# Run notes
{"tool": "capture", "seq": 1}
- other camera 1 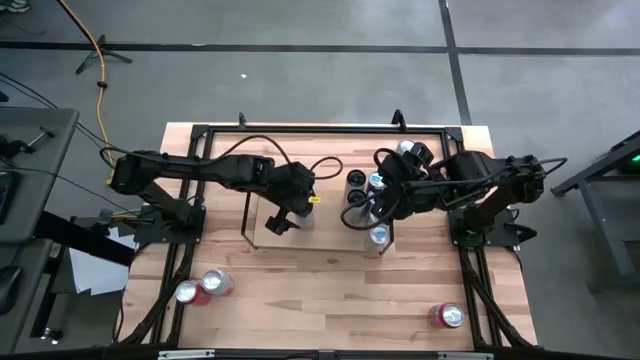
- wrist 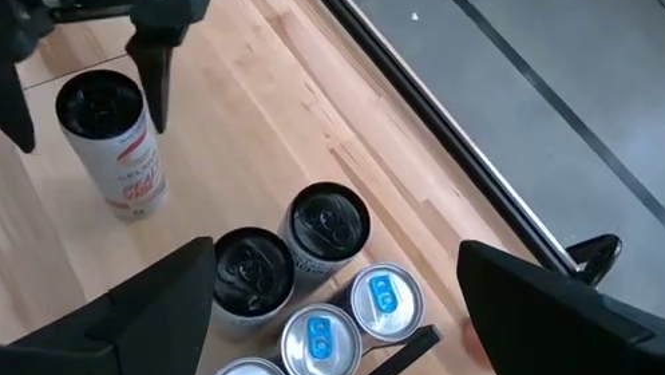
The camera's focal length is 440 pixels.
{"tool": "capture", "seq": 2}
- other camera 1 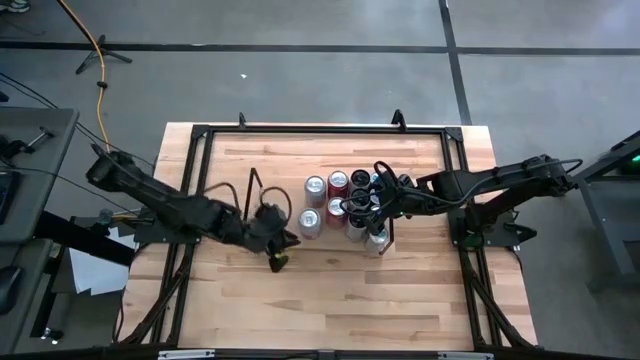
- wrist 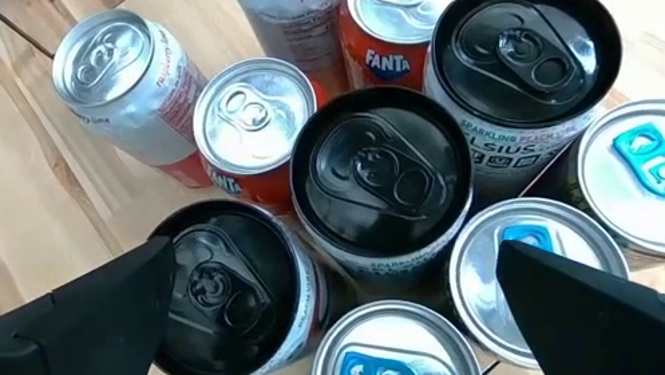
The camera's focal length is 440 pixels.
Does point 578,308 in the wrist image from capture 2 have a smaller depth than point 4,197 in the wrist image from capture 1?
yes
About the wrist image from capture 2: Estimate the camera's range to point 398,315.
14.2 cm
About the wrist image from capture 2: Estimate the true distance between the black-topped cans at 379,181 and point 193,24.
29.2 cm
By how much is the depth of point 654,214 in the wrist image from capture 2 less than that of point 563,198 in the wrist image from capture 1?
158.0 cm
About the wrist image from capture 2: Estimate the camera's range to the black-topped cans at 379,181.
13.2 cm
